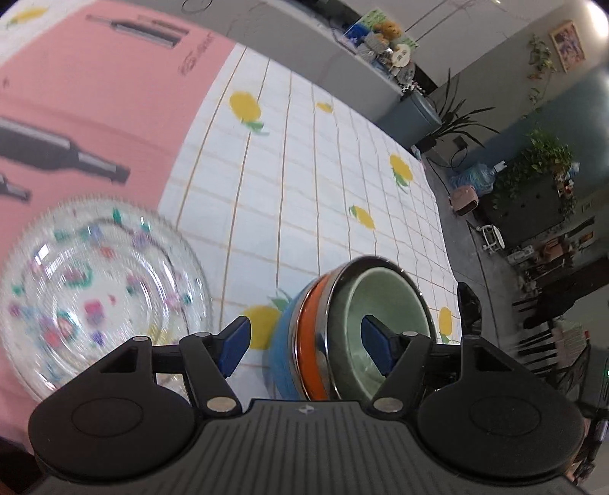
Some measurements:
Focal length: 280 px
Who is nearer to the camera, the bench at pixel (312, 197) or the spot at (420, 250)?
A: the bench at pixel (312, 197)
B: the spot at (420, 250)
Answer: A
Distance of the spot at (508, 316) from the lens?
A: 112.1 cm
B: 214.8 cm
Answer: B
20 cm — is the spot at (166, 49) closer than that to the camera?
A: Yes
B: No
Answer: B
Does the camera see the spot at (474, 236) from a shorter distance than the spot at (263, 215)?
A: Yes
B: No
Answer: B
